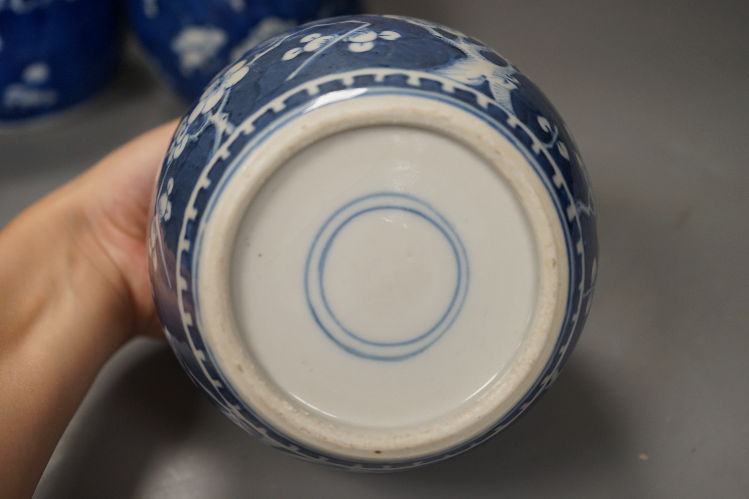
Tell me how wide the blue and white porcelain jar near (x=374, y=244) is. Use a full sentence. To fit around the blue and white porcelain jar near (x=374, y=244), the fingers should spread 4.9 inches.
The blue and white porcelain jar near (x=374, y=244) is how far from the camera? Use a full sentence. The estimated depth of the blue and white porcelain jar near (x=374, y=244) from the camera is 10.8 inches.
